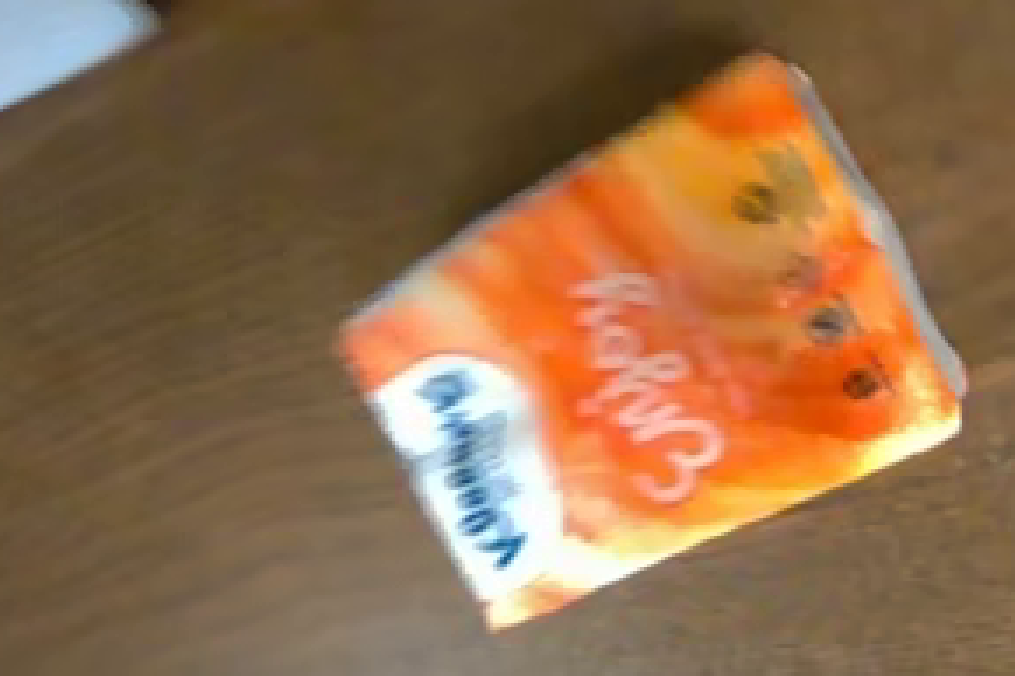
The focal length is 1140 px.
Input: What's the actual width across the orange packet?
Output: 53 millimetres
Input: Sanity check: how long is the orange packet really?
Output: 76 millimetres
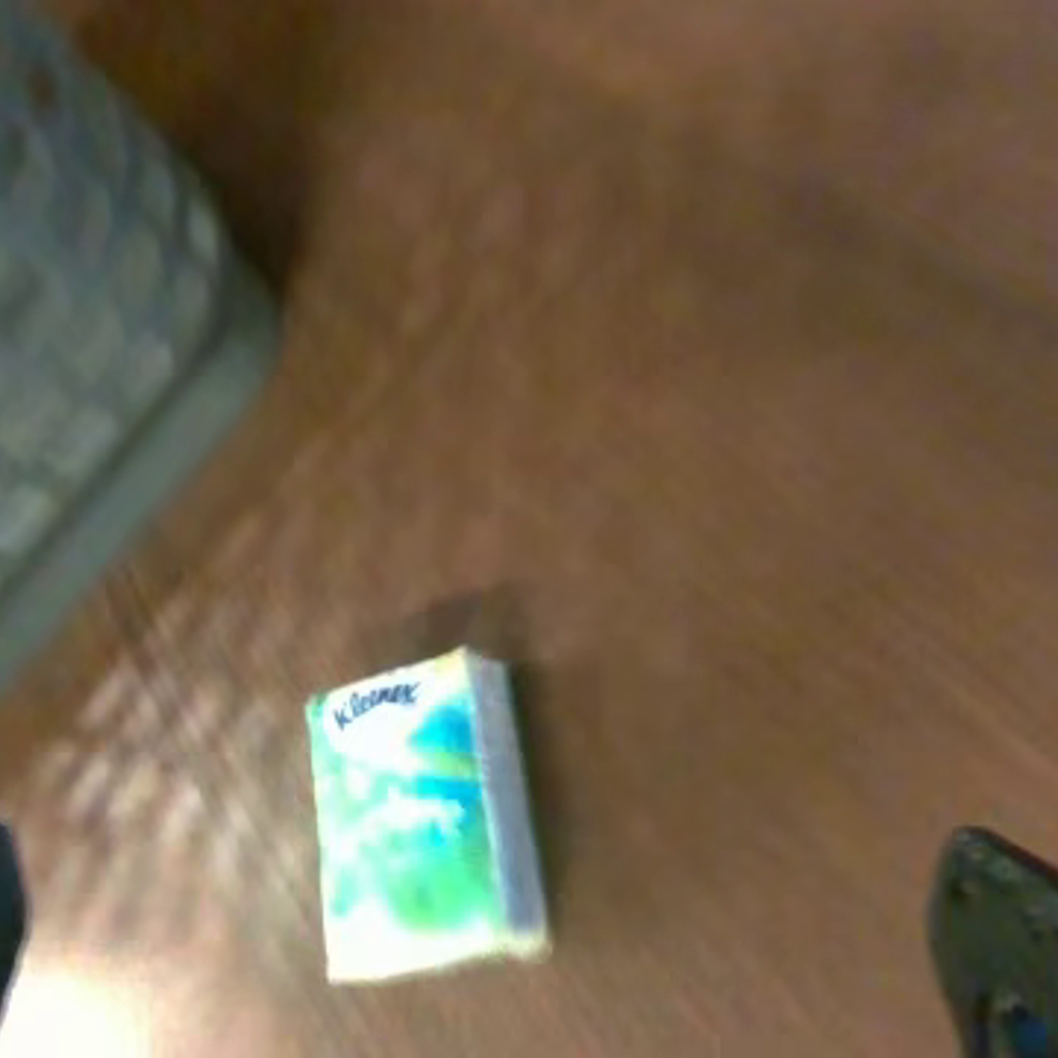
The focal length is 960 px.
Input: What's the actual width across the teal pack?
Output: 55 millimetres
